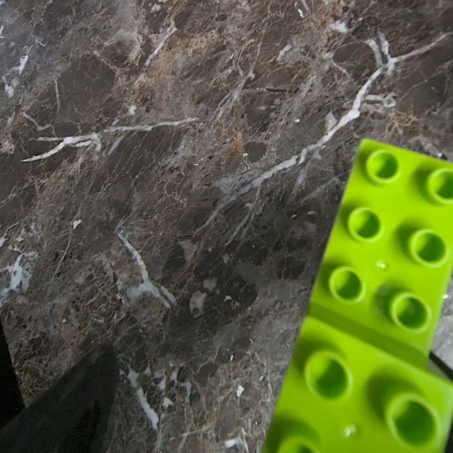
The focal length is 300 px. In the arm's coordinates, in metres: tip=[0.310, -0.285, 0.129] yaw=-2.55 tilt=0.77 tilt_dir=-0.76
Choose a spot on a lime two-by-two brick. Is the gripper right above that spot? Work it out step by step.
Lime two-by-two brick: at (364, 409)
Going straight down, the gripper lands at: (289, 315)
Error right in the image: about 0.029 m
Error up in the image: about -0.001 m
Image right, in the arm's axes = (cos(yaw), sin(yaw)) = (cos(-2.55), sin(-2.55)) = (-0.830, -0.558)
Image up, in the arm's axes = (-sin(yaw), cos(yaw)) = (0.558, -0.830)
Move = error right * image right + error up * image up = 0.029 * (-0.830, -0.558) + (-0.001) * (0.558, -0.830) = (-0.025, -0.015) m
Target = tip + move = (0.310, -0.285) + (-0.025, -0.015) = (0.285, -0.300) m
Distance to move = sqrt((-0.025)^2 + (-0.015)^2) = 0.029 m
Lined up (within 0.02 m)? 0.029 >= 0.02, so no
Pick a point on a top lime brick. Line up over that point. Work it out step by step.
Top lime brick: at (403, 211)
Going straight down, the gripper lands at: (289, 315)
Error right in the image: about 0.045 m
Error up in the image: about 0.038 m
Image right, in the arm's axes = (cos(yaw), sin(yaw)) = (cos(-2.55), sin(-2.55)) = (-0.830, -0.558)
Image up, in the arm's axes = (-sin(yaw), cos(yaw)) = (0.558, -0.830)
Move = error right * image right + error up * image up = 0.045 * (-0.830, -0.558) + 0.038 * (0.558, -0.830) = (-0.016, -0.057) m
Target = tip + move = (0.310, -0.285) + (-0.016, -0.057) = (0.294, -0.342) m
Distance to move = sqrt((-0.016)^2 + (-0.057)^2) = 0.059 m
Lined up to begin with (within 0.02 m)? 0.059 >= 0.02, so no
